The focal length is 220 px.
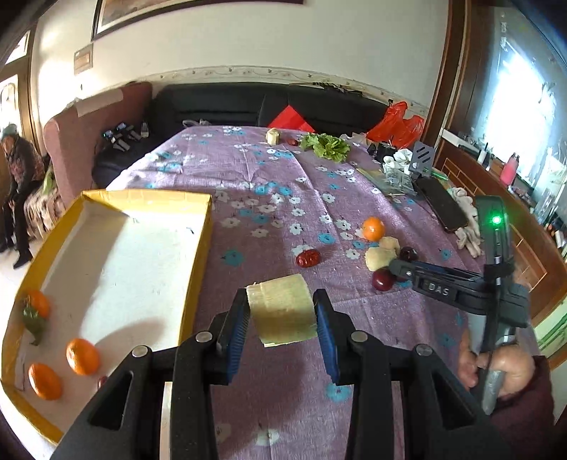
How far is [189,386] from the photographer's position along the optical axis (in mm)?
48

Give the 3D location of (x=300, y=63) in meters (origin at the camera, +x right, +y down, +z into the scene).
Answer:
(0.129, -1.235, 1.274)

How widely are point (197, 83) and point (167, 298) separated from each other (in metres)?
1.63

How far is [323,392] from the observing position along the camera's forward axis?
149 millimetres

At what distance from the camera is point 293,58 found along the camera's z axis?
124.7 centimetres

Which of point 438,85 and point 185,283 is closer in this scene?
point 185,283

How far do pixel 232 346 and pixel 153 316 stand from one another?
15.5 centimetres

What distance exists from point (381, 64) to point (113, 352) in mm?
2010

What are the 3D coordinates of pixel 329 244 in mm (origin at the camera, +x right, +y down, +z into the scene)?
(61, 19, 289)

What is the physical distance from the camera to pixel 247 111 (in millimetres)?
1291

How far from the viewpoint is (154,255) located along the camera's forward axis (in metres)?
0.23

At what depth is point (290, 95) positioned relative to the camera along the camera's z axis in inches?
49.72

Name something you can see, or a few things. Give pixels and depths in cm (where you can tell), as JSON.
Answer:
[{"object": "yellow box", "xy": [198, 248], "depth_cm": 20.1}, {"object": "dark maroon sleeve", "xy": [525, 418]}]

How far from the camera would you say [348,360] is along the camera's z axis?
0.06 meters

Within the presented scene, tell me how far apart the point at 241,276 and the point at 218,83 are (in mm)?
1548

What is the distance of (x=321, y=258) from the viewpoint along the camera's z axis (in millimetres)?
269

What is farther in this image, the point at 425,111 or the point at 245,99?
the point at 425,111

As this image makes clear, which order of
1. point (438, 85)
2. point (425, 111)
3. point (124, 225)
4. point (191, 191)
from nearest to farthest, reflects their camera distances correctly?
point (124, 225)
point (191, 191)
point (438, 85)
point (425, 111)
